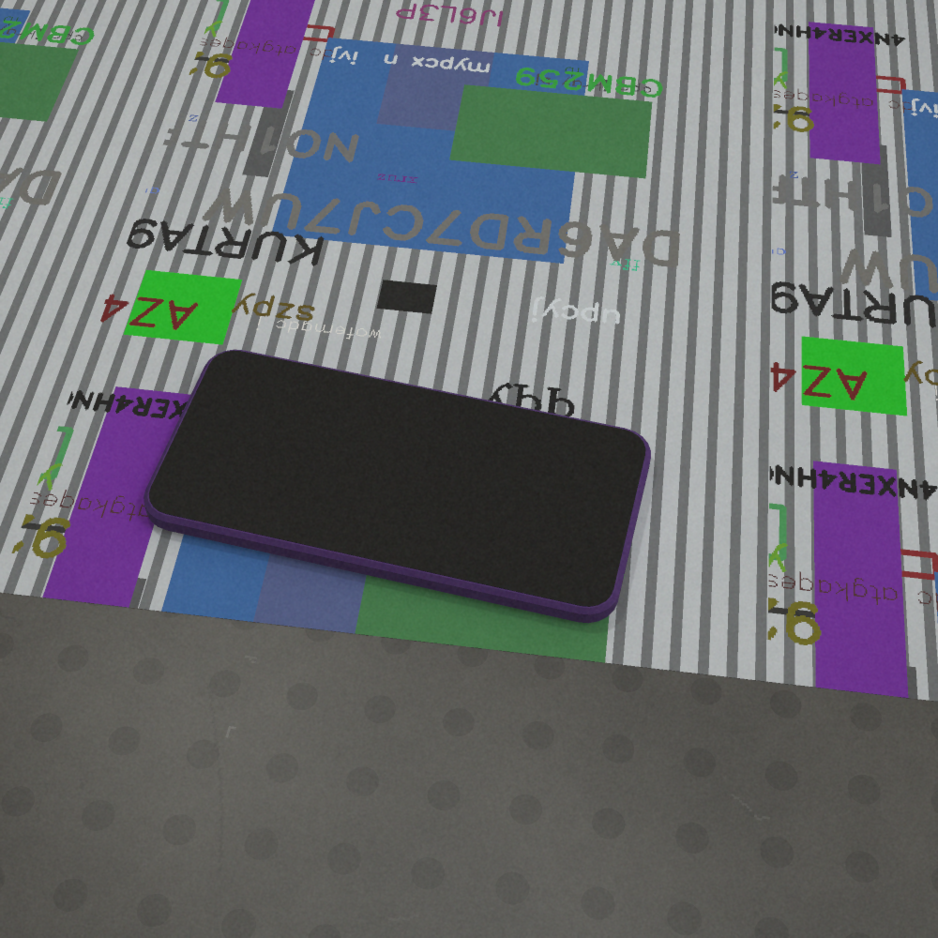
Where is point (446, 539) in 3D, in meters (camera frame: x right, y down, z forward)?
(-0.007, 0.023, 0.496)

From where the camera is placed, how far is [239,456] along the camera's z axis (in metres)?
0.516

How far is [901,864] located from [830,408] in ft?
0.554

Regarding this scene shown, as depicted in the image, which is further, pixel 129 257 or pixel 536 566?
pixel 129 257

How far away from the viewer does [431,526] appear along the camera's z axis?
49.9cm

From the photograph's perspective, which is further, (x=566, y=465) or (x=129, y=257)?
(x=129, y=257)

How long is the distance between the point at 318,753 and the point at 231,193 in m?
0.247

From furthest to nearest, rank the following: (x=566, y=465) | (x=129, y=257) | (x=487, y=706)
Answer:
(x=129, y=257) → (x=566, y=465) → (x=487, y=706)

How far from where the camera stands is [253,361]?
54.1 centimetres

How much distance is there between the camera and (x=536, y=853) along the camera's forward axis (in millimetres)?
441

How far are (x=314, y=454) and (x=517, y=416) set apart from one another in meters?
0.071

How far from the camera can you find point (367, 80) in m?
0.648

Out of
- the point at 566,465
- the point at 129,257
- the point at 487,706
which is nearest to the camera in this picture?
the point at 487,706

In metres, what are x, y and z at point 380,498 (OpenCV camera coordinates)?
(-0.029, 0.010, 0.506)

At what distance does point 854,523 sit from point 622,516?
0.260 ft

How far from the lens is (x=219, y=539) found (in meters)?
0.501

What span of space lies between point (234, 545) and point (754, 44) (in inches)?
13.06

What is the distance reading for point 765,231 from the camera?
0.596m

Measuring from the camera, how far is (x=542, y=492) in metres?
0.508

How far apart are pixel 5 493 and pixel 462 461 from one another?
0.154m

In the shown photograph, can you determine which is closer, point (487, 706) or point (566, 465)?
point (487, 706)

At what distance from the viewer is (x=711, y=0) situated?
0.684 metres

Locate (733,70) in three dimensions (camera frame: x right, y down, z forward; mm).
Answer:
(112, -170, 654)
